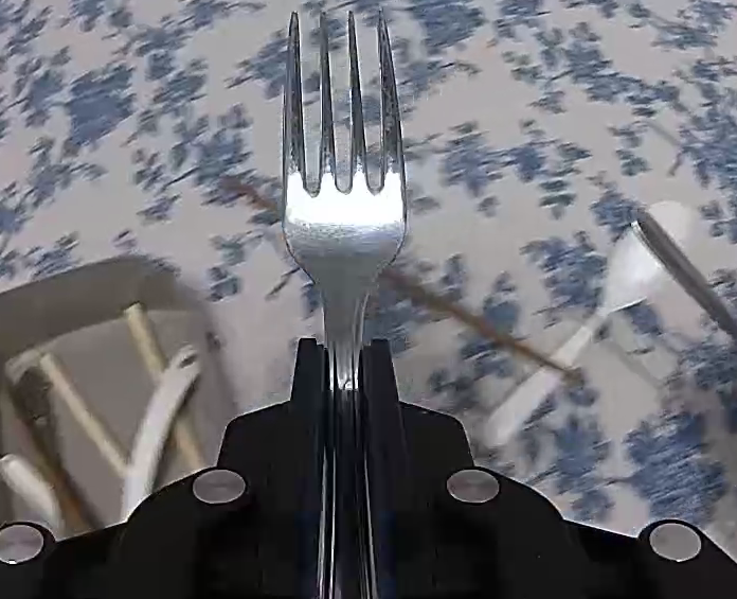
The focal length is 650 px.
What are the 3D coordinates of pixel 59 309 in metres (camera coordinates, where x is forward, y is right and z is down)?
(0.284, -0.145, 0.008)

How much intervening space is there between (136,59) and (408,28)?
0.18 meters

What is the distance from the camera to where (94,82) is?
38.0 centimetres

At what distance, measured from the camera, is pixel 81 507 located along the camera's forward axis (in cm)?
26.9

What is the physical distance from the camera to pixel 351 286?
0.441ft

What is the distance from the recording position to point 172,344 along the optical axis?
11.96 inches

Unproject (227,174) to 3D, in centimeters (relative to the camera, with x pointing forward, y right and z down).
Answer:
(34.6, -7.7, -6.7)

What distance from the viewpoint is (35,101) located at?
376mm

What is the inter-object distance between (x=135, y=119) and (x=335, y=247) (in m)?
0.28

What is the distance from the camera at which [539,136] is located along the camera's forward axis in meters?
0.35

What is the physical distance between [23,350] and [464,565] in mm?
291

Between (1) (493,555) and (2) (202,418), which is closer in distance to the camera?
(1) (493,555)

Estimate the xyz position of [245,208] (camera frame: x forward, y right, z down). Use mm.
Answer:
(337, -65, -47)

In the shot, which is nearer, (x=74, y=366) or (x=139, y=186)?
(x=74, y=366)

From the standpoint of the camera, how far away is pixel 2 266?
12.79 inches

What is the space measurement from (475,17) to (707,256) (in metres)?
0.21

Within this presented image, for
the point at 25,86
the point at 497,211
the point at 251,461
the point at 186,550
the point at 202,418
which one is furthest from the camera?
the point at 25,86

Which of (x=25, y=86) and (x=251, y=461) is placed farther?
(x=25, y=86)

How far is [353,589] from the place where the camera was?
0.309 ft

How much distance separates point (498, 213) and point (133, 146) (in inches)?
8.31

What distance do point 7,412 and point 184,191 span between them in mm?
153

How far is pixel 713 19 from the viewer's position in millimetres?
389

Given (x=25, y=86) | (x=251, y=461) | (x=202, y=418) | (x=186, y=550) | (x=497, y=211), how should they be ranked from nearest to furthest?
1. (x=186, y=550)
2. (x=251, y=461)
3. (x=202, y=418)
4. (x=497, y=211)
5. (x=25, y=86)
